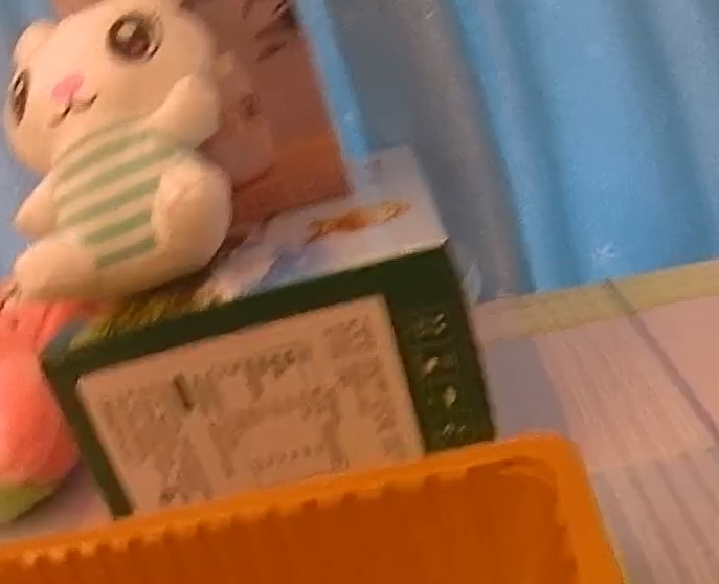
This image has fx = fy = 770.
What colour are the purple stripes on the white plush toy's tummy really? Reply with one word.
Green
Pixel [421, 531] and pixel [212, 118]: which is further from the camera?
Pixel [212, 118]
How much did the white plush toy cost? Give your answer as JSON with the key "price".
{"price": "can't tell from the photo"}
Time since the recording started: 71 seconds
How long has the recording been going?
71 seconds
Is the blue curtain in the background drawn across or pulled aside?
Drawn across
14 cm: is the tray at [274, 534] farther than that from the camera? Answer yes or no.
Yes
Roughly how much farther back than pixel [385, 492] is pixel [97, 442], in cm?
9.2 cm
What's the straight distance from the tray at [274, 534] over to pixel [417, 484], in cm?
5.8 cm
